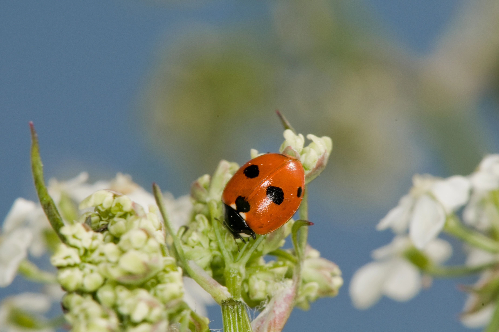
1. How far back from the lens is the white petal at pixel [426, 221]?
2.7 inches
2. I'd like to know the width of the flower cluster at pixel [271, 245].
0.4 inches
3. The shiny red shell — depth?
2.3 inches
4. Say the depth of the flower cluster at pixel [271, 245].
2.1 inches
